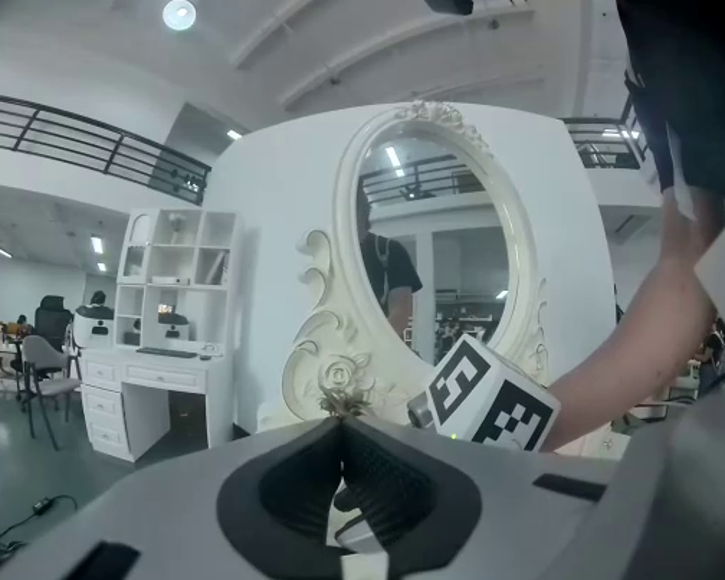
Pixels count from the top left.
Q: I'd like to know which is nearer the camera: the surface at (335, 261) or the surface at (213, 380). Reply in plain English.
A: That's the surface at (335, 261).
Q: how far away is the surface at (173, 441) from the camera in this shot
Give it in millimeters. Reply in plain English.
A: Approximately 1129 millimeters.
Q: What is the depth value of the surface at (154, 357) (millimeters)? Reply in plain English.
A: It's 998 millimeters away.
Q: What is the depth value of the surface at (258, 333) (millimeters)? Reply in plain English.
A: That's 1466 millimeters.
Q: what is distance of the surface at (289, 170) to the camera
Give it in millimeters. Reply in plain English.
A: Roughly 1782 millimeters from the viewpoint.
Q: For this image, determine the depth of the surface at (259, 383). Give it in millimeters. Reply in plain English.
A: Depth: 1352 millimeters.
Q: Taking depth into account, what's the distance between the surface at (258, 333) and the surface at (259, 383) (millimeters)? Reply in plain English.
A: Around 375 millimeters.
